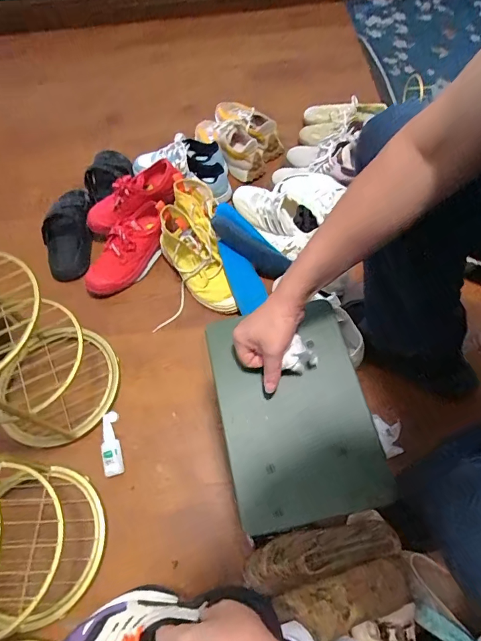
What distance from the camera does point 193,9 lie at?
4.878 feet

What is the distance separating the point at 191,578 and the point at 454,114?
77.2 centimetres

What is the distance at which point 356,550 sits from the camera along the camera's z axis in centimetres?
60.9

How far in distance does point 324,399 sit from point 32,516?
0.574 m

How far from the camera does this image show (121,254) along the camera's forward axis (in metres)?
0.892

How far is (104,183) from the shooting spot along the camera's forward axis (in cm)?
102.3

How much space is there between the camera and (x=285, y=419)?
1.770 feet

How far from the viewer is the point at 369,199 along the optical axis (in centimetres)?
42.6

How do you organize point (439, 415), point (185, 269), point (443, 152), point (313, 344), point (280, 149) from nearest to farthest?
point (443, 152) < point (313, 344) < point (439, 415) < point (185, 269) < point (280, 149)

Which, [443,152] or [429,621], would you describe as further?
[429,621]

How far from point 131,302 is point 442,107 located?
28.85 inches

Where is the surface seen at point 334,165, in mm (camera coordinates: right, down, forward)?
(213, -351, 888)

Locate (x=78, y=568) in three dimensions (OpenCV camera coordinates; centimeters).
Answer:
(-28.1, 42.9, 67.9)

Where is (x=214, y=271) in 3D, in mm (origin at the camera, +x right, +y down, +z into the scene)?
(-60, -111, 886)

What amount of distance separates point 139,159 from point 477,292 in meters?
0.899

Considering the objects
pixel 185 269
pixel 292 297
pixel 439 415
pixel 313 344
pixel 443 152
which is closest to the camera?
pixel 443 152

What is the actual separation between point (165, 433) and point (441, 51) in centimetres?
134.4

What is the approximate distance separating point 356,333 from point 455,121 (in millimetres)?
471

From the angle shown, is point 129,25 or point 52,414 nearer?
point 52,414

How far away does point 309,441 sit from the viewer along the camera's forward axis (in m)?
0.532

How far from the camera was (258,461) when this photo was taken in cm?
51.7

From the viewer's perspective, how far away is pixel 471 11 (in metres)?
1.255

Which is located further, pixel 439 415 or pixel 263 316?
pixel 439 415
